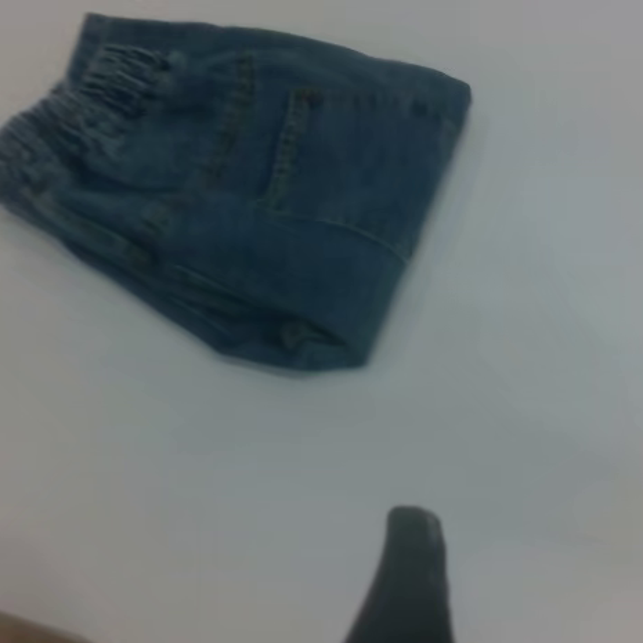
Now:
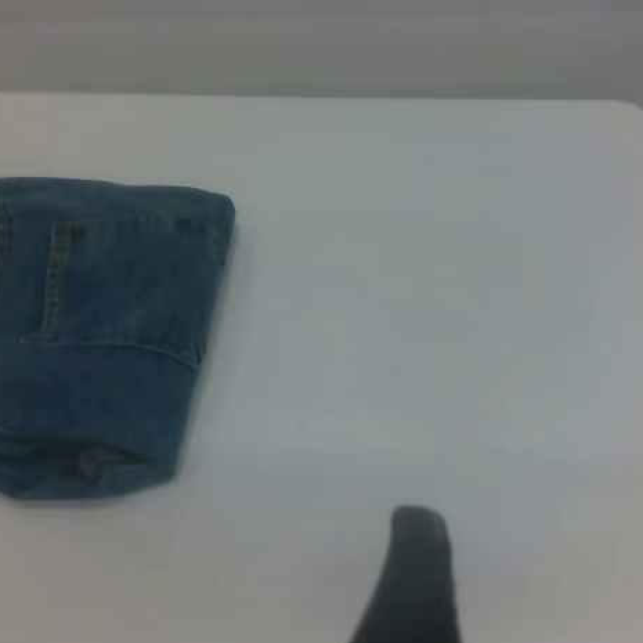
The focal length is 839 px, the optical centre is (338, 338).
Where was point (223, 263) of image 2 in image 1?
[450, 157]
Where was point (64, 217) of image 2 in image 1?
[304, 82]
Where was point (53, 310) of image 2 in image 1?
[280, 177]
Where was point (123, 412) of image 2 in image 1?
[330, 293]
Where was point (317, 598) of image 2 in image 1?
[482, 515]
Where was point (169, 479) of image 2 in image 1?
[359, 366]
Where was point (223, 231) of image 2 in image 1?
[457, 123]
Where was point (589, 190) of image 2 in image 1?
out of view
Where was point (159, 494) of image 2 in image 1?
[349, 378]
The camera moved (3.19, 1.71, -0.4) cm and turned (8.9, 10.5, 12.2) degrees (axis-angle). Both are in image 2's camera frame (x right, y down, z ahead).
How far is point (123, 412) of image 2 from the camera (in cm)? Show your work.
In image 1: (330, 293)
Lens distortion: small
With the camera's turn undone = (330, 293) rotated by (-8.9, -10.5, -12.2) degrees = (179, 443)
Parallax in x = 179 − 123 = 56 px
Pixels from centre = 179 − 338 = -159 px
Depth = (focal length × move right − pixels from centre × move ahead) ÷ parallax = (839 × 3.19 − (-159) × (-0.4)) ÷ 56 = (2676.41 − 63.6) ÷ 56 = 2612.81 ÷ 56 = 46.7 cm
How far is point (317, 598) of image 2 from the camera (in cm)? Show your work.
In image 1: (482, 515)
Lens distortion: small
With the camera's turn undone = (482, 515) rotated by (-8.9, -10.5, -12.2) degrees = (379, 632)
Parallax in x = 379 − 317 = 62 px
Pixels from centre = 379 − 338 = 41 px
Depth = (focal length × move right − pixels from centre × move ahead) ÷ parallax = (839 × 3.19 − 41 × (-0.4)) ÷ 62 = (2676.41 − (-16.4)) ÷ 62 = 2692.81 ÷ 62 = 43.4 cm
